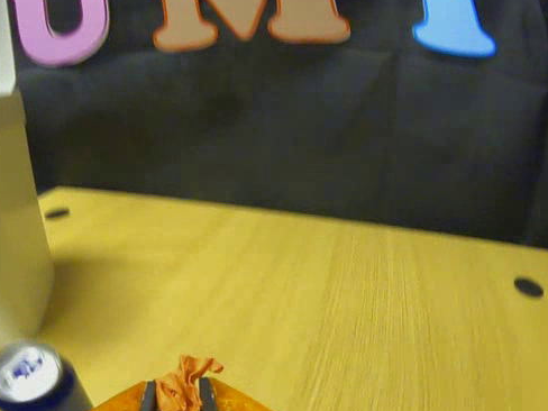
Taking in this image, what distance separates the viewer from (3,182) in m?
0.28

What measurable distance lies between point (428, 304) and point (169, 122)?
0.58 m

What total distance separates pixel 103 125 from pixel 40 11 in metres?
0.35

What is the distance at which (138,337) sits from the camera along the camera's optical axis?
1.085 feet

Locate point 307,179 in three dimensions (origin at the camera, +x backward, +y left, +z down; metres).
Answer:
(-0.708, -0.065, -0.058)

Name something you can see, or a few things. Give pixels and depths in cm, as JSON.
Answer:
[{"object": "tabletop", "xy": [361, 317], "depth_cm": 39.2}, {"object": "pop can", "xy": [33, 390], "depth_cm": 13.9}, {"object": "orange crumpled paper", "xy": [179, 407], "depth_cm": 11.4}]

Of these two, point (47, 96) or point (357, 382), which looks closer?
point (357, 382)

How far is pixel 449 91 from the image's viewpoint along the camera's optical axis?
1.935 feet

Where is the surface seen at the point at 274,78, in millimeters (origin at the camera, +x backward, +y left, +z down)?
(-638, -14, -261)

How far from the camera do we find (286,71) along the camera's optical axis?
0.63m

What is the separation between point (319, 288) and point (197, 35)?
534 millimetres

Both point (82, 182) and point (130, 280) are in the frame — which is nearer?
point (130, 280)

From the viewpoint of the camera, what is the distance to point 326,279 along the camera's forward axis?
1.539ft

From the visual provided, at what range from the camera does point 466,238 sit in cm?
68.9

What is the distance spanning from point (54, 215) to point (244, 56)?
50.5 cm

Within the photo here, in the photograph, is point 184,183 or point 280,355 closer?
point 280,355

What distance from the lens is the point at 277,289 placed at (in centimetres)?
43.9

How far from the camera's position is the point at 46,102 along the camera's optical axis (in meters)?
0.69
